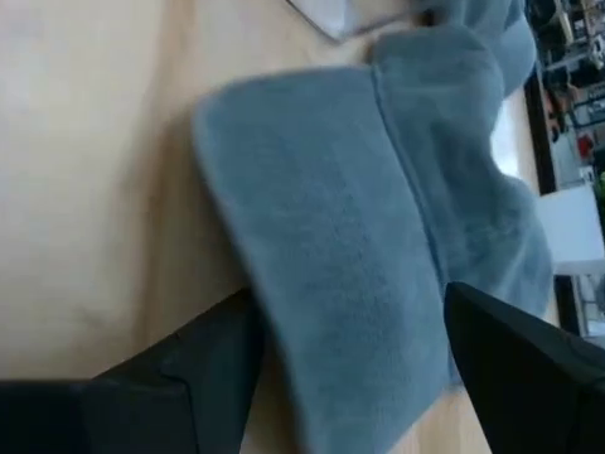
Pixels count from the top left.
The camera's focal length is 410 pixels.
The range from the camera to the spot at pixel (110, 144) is 0.11 m.
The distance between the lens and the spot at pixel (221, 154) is 0.12 m.
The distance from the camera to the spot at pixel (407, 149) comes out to 0.17 m.
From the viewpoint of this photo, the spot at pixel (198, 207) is 0.13 m away.
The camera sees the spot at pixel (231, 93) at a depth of 0.13 m.
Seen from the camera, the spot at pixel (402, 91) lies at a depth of 0.18 m.
